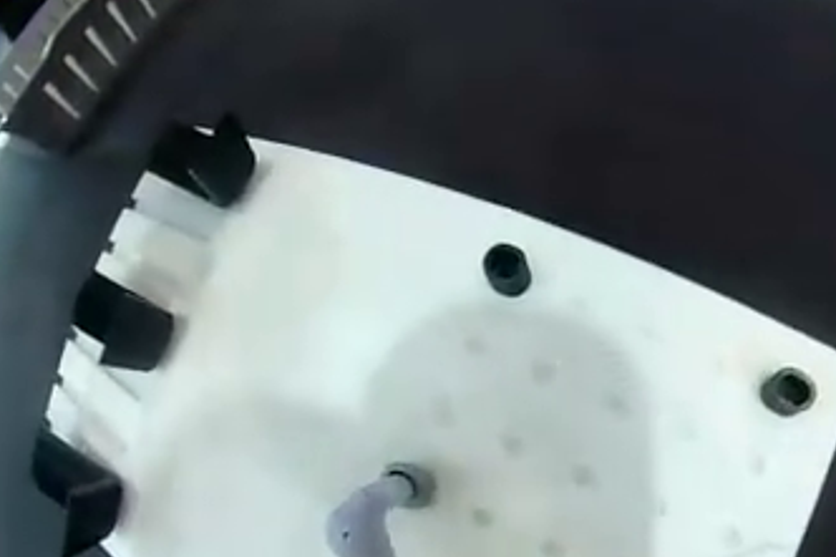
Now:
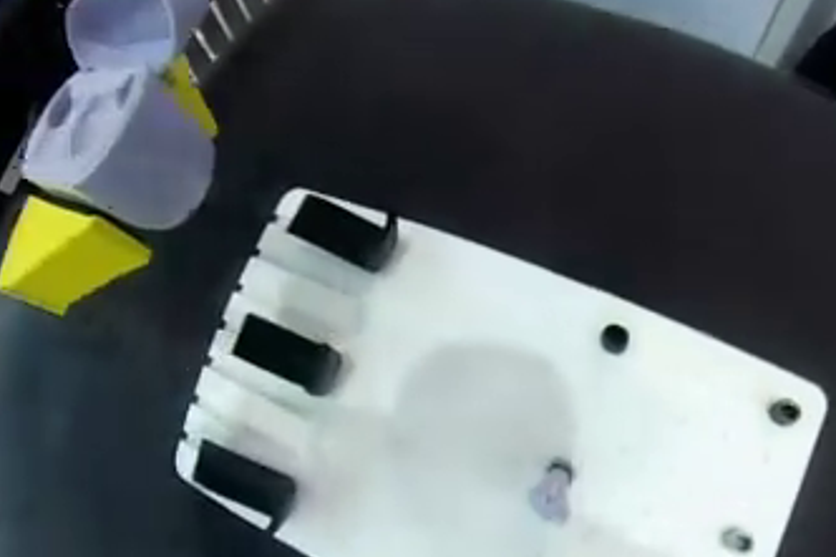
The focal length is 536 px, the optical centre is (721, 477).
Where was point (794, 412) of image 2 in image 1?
[803, 391]
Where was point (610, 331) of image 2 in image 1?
[497, 259]
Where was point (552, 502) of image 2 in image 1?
[371, 537]
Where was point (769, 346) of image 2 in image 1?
[766, 289]
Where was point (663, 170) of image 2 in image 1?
[617, 55]
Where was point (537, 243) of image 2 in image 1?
[428, 150]
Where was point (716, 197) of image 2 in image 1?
[691, 87]
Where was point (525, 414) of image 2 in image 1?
[373, 392]
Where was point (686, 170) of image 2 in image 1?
[650, 55]
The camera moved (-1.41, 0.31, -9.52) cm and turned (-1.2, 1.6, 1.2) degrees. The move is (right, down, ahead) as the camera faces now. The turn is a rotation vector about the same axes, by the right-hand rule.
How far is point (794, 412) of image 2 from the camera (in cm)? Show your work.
Same point in image 1: (803, 391)
Lens distortion: small
With the camera's turn undone = (803, 391) rotated by (1.2, -1.6, -1.2) degrees = (786, 378)
Parallax in y = 378 - 412 = -34 px
Pixels from centre = 378 - 477 = -99 px
Depth = (focal length * move down - pixels from centre * move ahead) / parallax = (536 * 0.31 - (-99) * (-9.52)) / (-34) = (166.16 - 942.48) / (-34) = -776.32 / (-34) = 22.8 cm
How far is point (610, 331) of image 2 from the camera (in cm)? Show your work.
Same point in image 1: (497, 259)
Lens distortion: too large to triangulate
Depth: about 21.2 cm
